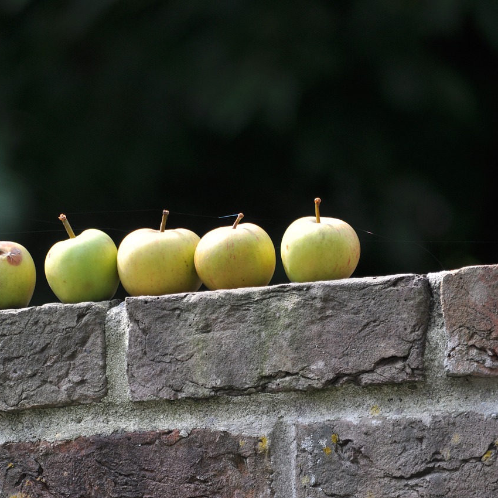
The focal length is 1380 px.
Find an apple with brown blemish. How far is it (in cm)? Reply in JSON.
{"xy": [0, 275], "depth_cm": 100.3}
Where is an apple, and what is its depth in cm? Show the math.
Pixel: (82, 266)
Endpoints: (64, 214), (85, 300)
Size in pixels = √((85 − 64)² + (300 − 214)²) = 89 px
Real size ≈ 6.3 cm
Depth = focal length × real size / size in pixels = 1380 × 6.3 / 89 = 97.7 cm
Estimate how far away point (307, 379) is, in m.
0.867
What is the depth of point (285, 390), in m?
0.874
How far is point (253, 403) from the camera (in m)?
0.884
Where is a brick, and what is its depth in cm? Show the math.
Pixel: (278, 338)
Endpoints: (128, 352), (427, 324)
Size in pixels = √((427 − 128)² + (352 − 324)²) = 300 px
Real size ≈ 19.0 cm
Depth = focal length × real size / size in pixels = 1380 × 19.0 / 300 = 87.4 cm
